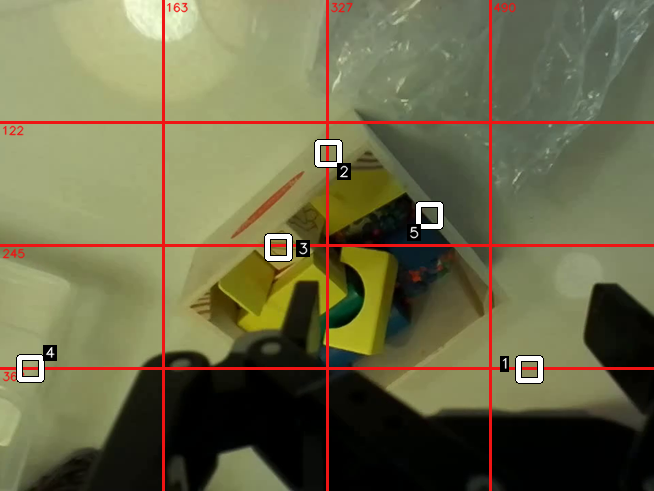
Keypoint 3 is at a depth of 27.8 cm.
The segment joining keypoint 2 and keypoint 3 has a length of 5.9 cm.
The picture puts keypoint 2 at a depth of 25.6 cm.
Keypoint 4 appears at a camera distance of 34.6 cm.
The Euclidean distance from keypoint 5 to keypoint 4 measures 28.3 cm.
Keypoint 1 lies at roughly 38.9 cm from the camera.
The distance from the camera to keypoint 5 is 25.3 cm.
